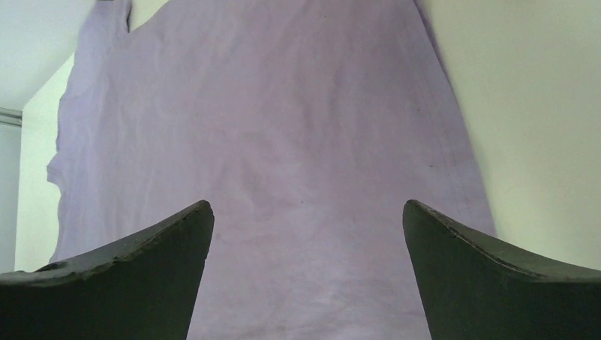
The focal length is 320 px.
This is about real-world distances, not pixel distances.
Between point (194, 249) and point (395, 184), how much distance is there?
17.0 centimetres

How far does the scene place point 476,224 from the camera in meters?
0.215

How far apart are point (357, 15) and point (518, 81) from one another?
148 mm

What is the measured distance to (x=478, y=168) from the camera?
0.219m

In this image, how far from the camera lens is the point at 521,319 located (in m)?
0.064

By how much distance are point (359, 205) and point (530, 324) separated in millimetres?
202

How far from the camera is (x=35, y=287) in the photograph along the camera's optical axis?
0.056m

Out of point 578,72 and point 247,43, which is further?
point 247,43

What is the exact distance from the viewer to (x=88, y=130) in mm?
566

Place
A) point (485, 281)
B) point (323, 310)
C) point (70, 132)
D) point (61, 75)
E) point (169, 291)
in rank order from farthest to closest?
point (61, 75), point (70, 132), point (323, 310), point (169, 291), point (485, 281)

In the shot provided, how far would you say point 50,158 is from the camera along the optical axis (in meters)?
0.642

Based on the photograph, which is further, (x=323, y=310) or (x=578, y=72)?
(x=323, y=310)

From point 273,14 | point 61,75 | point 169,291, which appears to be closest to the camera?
point 169,291

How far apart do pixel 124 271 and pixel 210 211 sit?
70 mm

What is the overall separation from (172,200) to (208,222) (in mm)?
283

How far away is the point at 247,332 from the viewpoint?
311 millimetres

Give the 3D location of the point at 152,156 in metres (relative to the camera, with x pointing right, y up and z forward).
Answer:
(-0.201, 0.018, 0.442)

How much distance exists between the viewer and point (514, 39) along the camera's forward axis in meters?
0.217

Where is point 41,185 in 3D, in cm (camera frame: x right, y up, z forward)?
(-51.5, -3.0, 64.8)

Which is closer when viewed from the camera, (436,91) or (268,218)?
(436,91)

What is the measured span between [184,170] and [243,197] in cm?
10.5

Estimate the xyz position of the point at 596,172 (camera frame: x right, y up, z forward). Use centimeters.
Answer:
(17.5, -0.1, 18.4)

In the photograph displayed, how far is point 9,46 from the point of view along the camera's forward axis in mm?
615
